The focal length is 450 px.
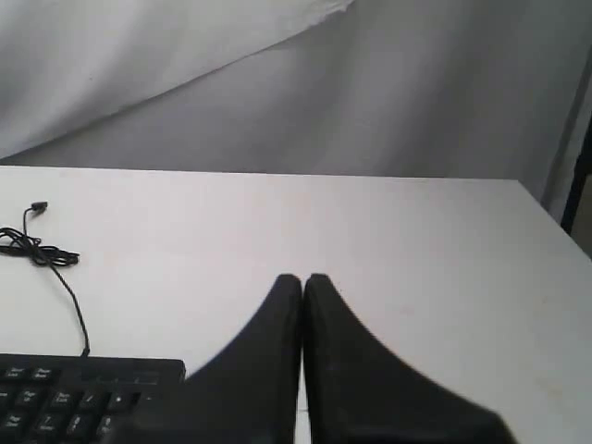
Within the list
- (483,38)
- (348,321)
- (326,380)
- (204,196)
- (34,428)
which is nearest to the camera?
(326,380)

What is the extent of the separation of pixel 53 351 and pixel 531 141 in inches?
34.42

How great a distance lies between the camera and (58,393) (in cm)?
31.5

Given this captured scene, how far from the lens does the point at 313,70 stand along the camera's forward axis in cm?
86.5

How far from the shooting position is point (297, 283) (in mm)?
110

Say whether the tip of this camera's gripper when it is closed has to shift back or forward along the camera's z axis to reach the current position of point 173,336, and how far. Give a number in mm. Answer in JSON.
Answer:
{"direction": "forward", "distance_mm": 274}

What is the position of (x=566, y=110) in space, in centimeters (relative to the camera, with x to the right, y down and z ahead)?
(51.1, -17.4, 86.8)

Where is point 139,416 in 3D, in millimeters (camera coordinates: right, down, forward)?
(-18, 25, 54)

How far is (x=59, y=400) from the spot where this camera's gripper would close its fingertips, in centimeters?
26.8

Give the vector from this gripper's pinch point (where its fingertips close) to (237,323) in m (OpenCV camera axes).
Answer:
(-0.054, 0.075, 0.291)

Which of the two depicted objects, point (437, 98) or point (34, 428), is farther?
point (437, 98)

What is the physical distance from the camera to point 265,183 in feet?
2.174

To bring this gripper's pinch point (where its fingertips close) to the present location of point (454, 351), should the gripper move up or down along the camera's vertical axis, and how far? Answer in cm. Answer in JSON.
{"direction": "down", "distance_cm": 9.3}

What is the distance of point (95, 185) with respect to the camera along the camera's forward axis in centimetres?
63.7

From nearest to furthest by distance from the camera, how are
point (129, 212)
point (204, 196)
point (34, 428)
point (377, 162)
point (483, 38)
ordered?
1. point (34, 428)
2. point (129, 212)
3. point (204, 196)
4. point (483, 38)
5. point (377, 162)

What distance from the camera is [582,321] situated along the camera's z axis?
428 mm

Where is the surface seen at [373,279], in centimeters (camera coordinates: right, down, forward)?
(8.0, 8.0, 47.2)

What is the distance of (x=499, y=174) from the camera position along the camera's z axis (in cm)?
93.4

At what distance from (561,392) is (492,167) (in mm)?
642

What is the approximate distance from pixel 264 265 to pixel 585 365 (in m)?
0.302

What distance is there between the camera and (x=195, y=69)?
862 mm

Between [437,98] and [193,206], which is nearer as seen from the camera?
[193,206]

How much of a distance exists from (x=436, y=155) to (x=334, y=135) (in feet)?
0.691

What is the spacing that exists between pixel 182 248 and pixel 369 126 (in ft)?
1.728

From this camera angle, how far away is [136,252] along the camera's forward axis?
50.2cm

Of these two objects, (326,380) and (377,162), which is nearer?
(326,380)

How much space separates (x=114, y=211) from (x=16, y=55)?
0.474 metres
